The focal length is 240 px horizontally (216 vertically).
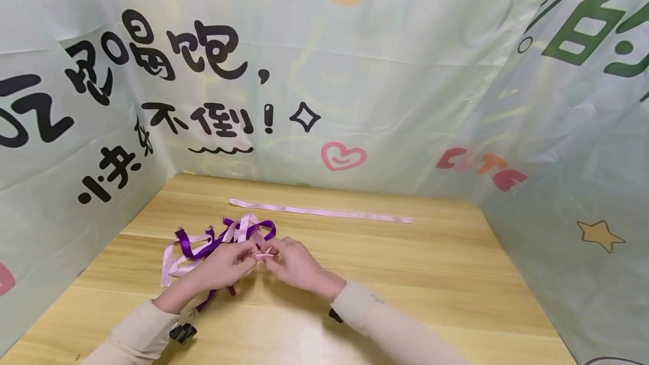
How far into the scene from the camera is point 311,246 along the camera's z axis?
0.584 m

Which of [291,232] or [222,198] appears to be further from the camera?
[222,198]

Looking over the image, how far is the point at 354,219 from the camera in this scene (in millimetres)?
677

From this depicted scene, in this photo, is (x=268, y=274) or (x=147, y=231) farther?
(x=147, y=231)

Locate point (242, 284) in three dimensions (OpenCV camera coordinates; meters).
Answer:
(-0.169, 0.244, 0.514)

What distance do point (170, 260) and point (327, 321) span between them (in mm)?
379

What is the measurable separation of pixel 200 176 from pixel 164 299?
494mm

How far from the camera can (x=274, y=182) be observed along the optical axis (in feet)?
2.544

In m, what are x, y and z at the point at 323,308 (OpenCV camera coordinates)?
(0.006, 0.289, 0.489)

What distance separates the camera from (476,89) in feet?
1.612

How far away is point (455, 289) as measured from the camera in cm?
52.8

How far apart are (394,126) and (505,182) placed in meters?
0.369

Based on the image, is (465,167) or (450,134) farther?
(465,167)

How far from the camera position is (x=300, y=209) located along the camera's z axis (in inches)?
27.38

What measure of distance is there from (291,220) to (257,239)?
10.9 cm

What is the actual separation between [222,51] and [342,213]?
1.691 feet

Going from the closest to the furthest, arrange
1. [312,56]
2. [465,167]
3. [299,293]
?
[312,56], [299,293], [465,167]

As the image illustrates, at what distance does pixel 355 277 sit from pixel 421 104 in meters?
0.446

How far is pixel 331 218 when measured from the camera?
0.671m

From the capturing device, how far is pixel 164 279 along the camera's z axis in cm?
50.6

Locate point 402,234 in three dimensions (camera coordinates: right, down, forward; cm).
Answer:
(22.2, 15.7, 64.4)

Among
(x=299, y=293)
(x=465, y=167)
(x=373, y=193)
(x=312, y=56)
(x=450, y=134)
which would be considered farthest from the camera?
(x=373, y=193)

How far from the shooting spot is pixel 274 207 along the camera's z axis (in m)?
0.692
